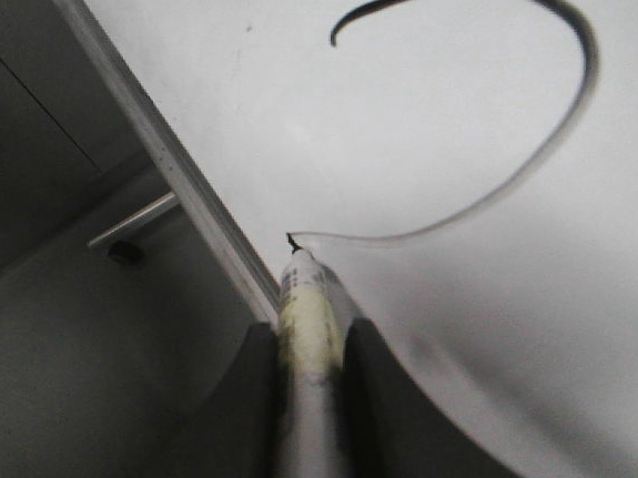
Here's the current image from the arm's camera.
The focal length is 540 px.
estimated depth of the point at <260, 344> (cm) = 10.3
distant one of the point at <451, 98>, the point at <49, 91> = point at <49, 91>
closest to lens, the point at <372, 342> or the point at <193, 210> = point at <372, 342>
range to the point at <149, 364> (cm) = 105.8
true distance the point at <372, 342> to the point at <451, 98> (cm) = 6.4
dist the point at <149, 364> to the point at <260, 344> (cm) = 102.9
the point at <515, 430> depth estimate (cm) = 13.7
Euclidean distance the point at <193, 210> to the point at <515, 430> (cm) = 14.1
